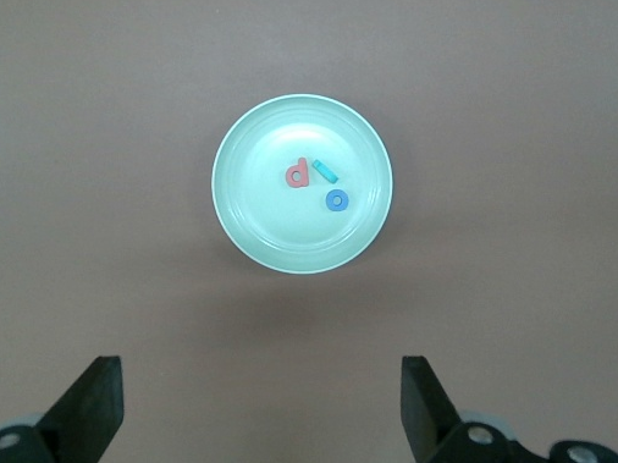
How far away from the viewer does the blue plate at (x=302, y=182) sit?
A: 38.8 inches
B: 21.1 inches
B

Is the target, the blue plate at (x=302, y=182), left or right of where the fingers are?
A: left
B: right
B

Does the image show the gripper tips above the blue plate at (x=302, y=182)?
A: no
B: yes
A

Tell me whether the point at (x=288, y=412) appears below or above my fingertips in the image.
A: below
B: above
A

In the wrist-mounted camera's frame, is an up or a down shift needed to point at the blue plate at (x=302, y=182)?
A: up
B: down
A

